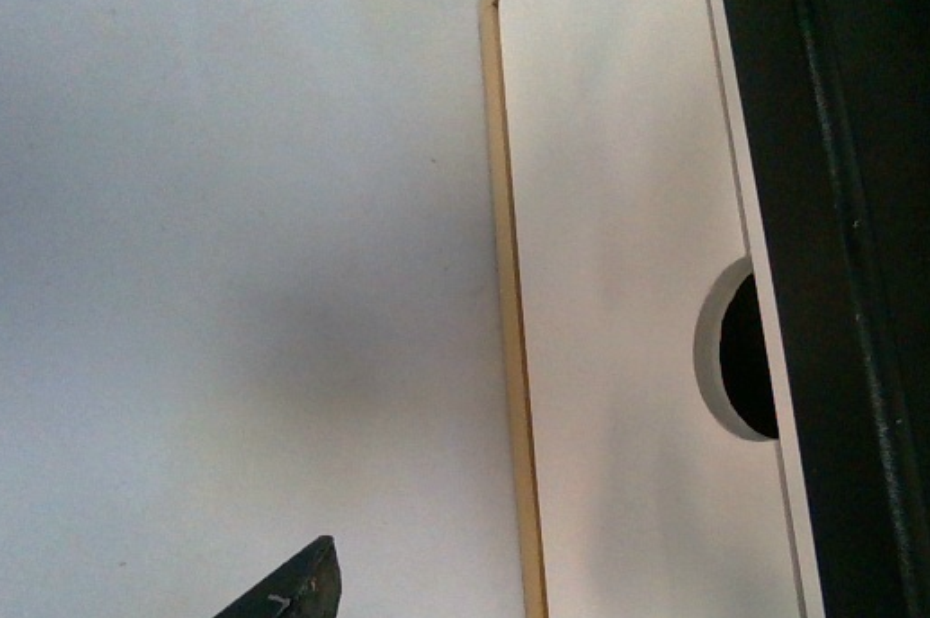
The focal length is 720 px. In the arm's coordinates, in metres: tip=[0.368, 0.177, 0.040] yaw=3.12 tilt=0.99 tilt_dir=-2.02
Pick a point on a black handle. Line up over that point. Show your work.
Black handle: pixel (887, 408)
Where the gripper would land: (341, 602)
Offset right in the image ≈ 0.018 m
Offset up in the image ≈ 0.016 m
Image right, in the arm's axes = (cos(yaw), sin(yaw)) = (cos(3.12), sin(3.12)) = (-1.000, 0.022)
Image up, in the arm's axes = (-sin(yaw), cos(yaw)) = (-0.022, -1.000)
Move = offset right × image right + offset up × image up = 0.018 × (-1.000, 0.022) + 0.016 × (-0.022, -1.000) = (-0.018, -0.016) m
Target = tip + move = (0.368, 0.177) + (-0.018, -0.016) = (0.350, 0.161) m
Distance to move = √((-0.018)² + (-0.016)²) = 0.024 m
Lined up before the move (within 0.02 m)? 0.024 ≥ 0.02, so no
